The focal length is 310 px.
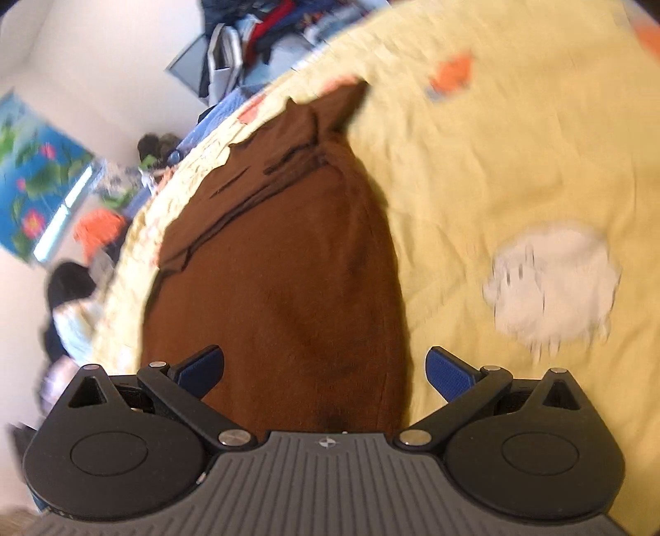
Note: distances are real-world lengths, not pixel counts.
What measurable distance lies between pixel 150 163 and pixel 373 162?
2.834 metres

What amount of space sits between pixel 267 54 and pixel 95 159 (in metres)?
1.858

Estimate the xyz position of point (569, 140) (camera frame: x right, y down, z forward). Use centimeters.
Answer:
(15.8, -8.8, 13.8)

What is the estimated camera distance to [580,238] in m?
0.116

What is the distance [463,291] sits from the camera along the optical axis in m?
0.154

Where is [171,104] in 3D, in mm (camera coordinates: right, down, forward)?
(-1455, -1620, 2302)

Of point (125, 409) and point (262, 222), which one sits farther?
point (262, 222)

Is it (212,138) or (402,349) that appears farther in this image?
(212,138)

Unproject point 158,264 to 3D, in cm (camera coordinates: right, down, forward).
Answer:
(-27.4, -1.9, 45.0)

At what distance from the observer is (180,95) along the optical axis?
2237mm

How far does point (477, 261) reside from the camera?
15.5 centimetres

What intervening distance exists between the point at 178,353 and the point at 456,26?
0.550 meters

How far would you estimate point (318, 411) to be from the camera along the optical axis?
16.9 cm

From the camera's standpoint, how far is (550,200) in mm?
137

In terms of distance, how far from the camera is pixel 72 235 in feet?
5.935

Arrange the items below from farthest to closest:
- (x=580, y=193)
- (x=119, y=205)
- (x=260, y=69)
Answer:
(x=119, y=205), (x=260, y=69), (x=580, y=193)

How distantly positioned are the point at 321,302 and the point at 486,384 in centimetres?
14.3

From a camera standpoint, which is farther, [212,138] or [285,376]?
[212,138]

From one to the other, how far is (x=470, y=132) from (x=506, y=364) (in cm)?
17.0

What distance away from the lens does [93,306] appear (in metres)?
0.731

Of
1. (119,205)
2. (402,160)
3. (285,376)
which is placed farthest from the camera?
(119,205)

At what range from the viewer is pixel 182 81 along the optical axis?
6.886 feet

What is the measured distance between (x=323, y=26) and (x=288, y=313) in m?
2.047
